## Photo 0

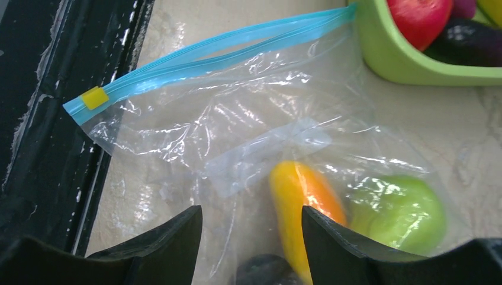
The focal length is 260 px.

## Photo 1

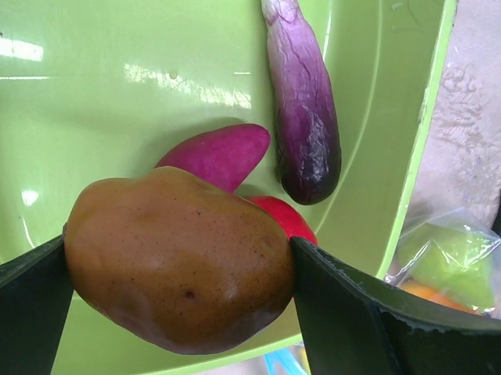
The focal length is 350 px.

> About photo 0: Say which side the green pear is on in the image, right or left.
right
